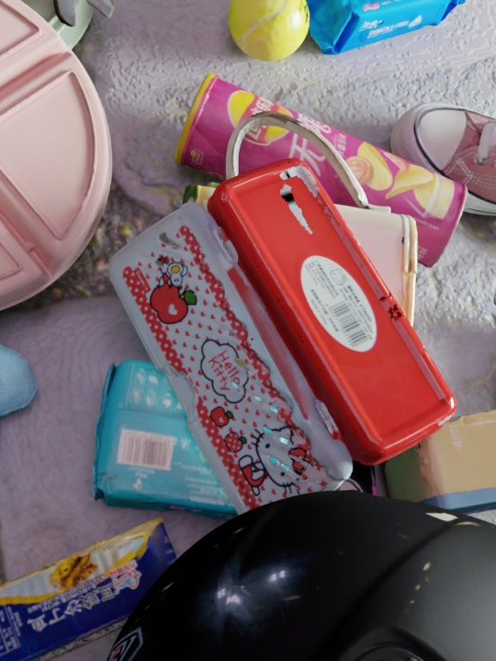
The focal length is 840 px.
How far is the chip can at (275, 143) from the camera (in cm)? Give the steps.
Edge pixels: (188, 115), (454, 232)
True size parallel to the image plane ~ 21.9 cm
Apparent size = sqrt((454 - 188)**2 + (232 - 115)**2) = 291 px
Distance = focal length * true size / apparent size = 840 * 21.9 / 291 = 63.2 cm
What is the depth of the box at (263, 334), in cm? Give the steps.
Edge pixels: (179, 206), (344, 485)
True size parallel to the image plane ~ 19.9 cm
Apparent size = sqrt((344 - 179)**2 + (485 - 206)**2) = 324 px
Distance = focal length * true size / apparent size = 840 * 19.9 / 324 = 51.6 cm
